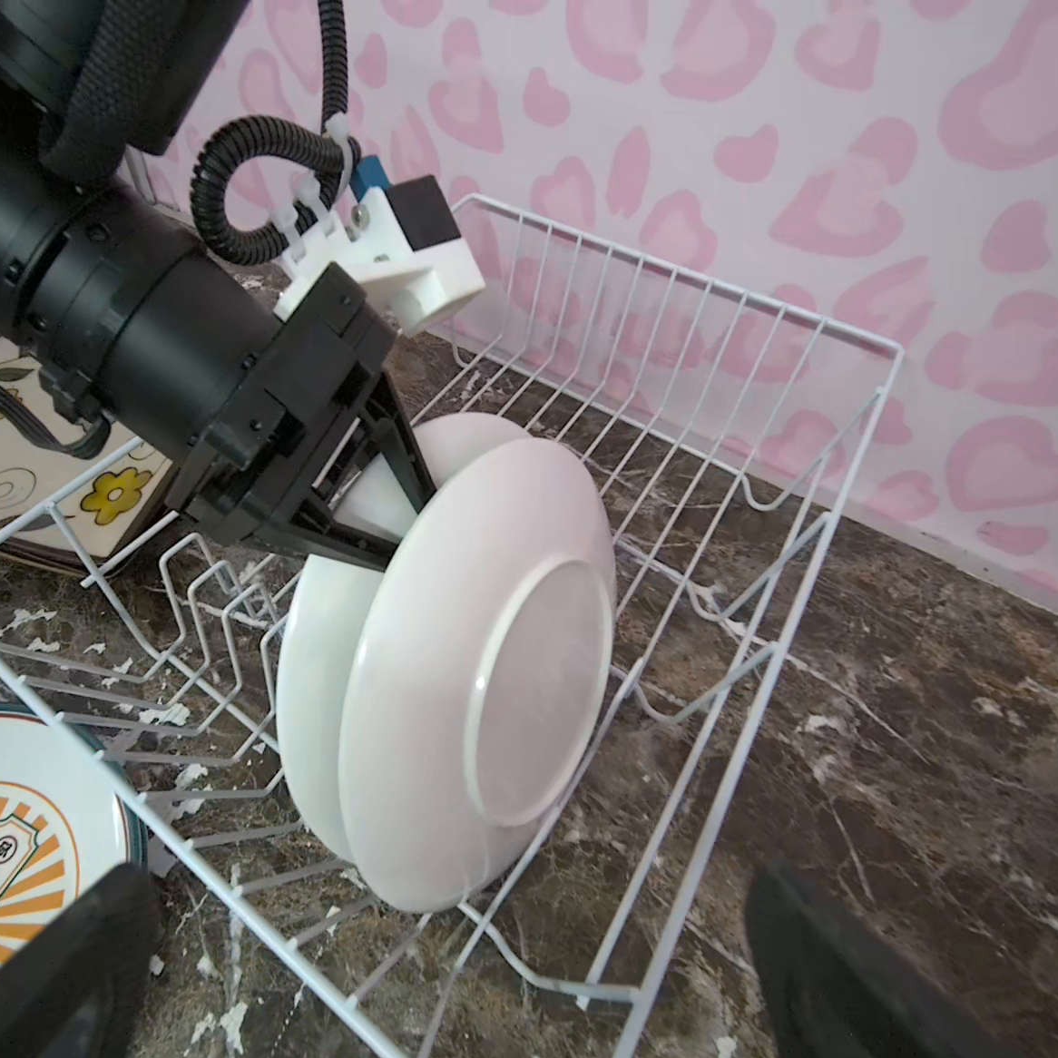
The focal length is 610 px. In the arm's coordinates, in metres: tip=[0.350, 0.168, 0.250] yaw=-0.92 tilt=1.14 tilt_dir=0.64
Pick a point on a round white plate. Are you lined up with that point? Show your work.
Round white plate: at (480, 671)
Spot straight below the gripper: (446, 1011)
Error right in the picture ≈ 0.011 m
Error up in the picture ≈ 0.086 m
Picture right, in the arm's axes = (cos(yaw), sin(yaw)) = (cos(-0.92), sin(-0.92)) = (0.606, -0.796)
Picture up, in the arm's axes = (-sin(yaw), cos(yaw)) = (0.796, 0.606)
Move = error right × picture right + error up × picture up = 0.011 × (0.606, -0.796) + 0.086 × (0.796, 0.606) = (0.075, 0.043) m
New position = tip + move = (0.350, 0.168) + (0.075, 0.043) = (0.425, 0.211) m
Length of the move = √(0.075² + 0.043²) = 0.086 m
Lined up (within 0.02 m)? 0.086 ≥ 0.02, so no
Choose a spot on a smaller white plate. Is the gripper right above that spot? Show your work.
Smaller white plate: at (335, 592)
Spot straight below the gripper: (446, 1011)
Error right in the picture ≈ -0.040 m
Error up in the picture ≈ 0.103 m
Picture right, in the arm's axes = (cos(yaw), sin(yaw)) = (cos(-0.92), sin(-0.92)) = (0.606, -0.796)
Picture up, in the arm's axes = (-sin(yaw), cos(yaw)) = (0.796, 0.606)
Move = error right × picture right + error up × picture up = -0.040 × (0.606, -0.796) + 0.103 × (0.796, 0.606) = (0.058, 0.094) m
New position = tip + move = (0.350, 0.168) + (0.058, 0.094) = (0.408, 0.262) m
Length of the move = √(0.058² + 0.094²) = 0.110 m
Lined up (within 0.02 m)? 0.110 ≥ 0.02, so no
